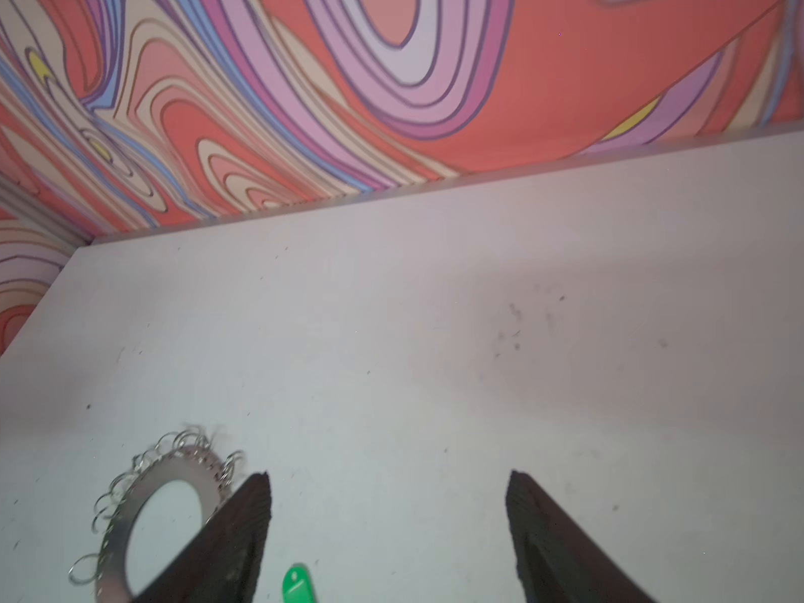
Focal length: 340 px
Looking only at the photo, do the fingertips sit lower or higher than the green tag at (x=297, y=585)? Higher.
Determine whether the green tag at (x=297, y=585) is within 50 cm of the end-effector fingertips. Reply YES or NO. YES.
